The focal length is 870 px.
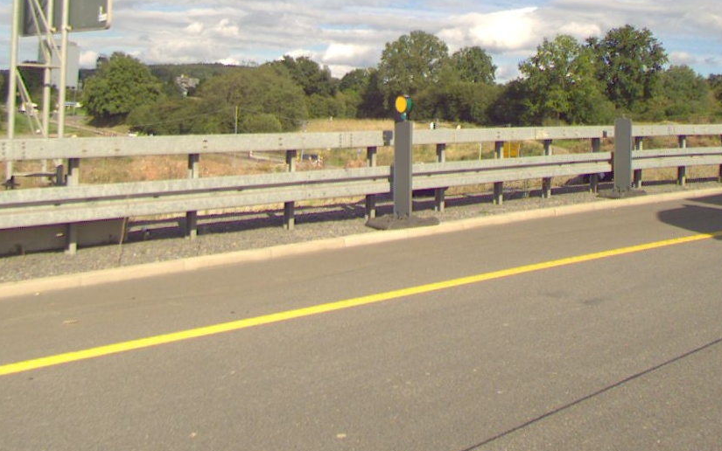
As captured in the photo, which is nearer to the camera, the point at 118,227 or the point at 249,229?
the point at 118,227

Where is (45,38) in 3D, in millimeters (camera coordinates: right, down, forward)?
(-3112, -1751, 8248)

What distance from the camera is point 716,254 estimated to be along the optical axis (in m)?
8.84

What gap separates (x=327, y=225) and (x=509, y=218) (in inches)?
102

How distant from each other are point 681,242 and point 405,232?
2.96 meters

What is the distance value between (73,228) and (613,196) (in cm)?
853

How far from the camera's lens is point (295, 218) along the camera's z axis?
33.6ft

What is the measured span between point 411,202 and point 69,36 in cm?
559

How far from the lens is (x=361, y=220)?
10255 millimetres

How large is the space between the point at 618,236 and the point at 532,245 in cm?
126

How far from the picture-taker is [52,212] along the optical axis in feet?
24.3

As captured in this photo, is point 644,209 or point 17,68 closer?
point 17,68

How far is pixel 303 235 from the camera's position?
9.24 m

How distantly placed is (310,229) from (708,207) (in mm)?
6309

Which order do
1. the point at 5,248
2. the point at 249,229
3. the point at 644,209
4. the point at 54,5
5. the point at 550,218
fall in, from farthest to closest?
the point at 644,209 → the point at 550,218 → the point at 249,229 → the point at 54,5 → the point at 5,248

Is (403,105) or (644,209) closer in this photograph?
(403,105)

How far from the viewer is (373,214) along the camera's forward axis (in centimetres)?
1085

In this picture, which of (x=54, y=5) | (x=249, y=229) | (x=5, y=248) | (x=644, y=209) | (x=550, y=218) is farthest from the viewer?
(x=644, y=209)

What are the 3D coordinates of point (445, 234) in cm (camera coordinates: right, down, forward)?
(94, 8, 1006)

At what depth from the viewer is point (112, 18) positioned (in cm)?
756

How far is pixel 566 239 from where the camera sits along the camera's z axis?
9.63 m

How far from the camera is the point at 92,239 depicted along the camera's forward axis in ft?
27.3

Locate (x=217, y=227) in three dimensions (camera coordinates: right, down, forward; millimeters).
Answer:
(-1589, 17, 9562)
